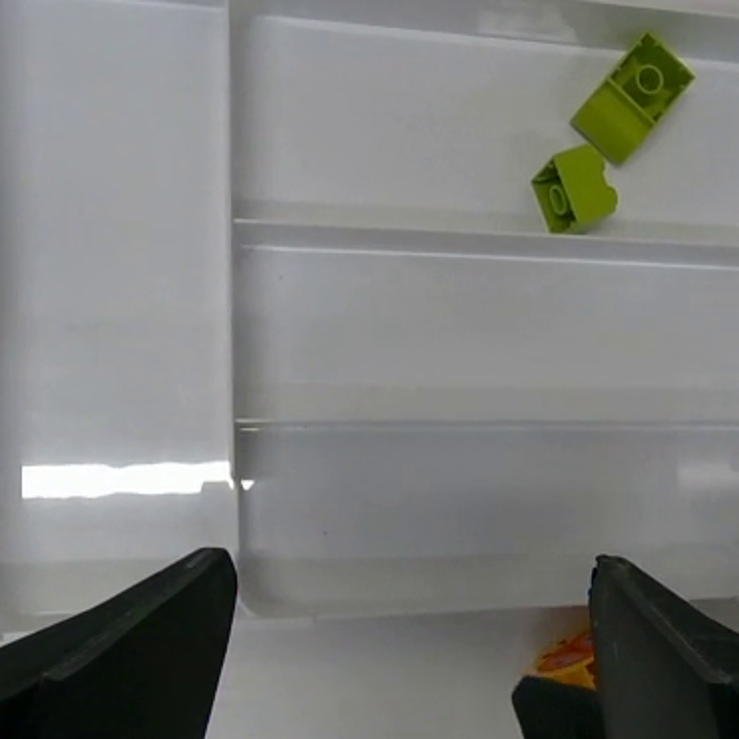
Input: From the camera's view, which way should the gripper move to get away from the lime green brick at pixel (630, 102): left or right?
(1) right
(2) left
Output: 2
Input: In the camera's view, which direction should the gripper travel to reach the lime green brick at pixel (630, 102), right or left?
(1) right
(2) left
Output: 1
